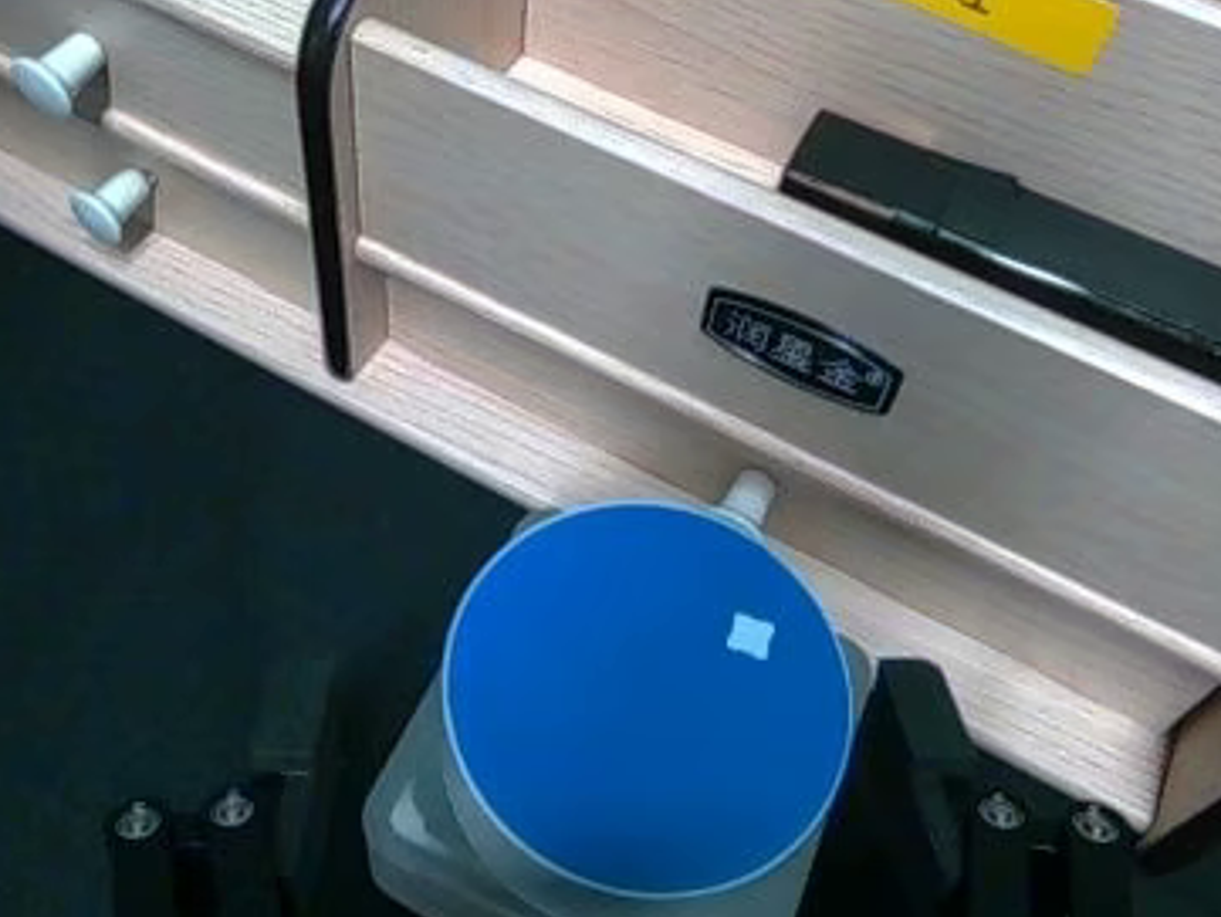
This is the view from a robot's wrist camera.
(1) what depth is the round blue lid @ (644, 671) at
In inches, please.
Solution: 6.8 inches
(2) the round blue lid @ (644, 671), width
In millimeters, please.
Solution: 52 millimeters
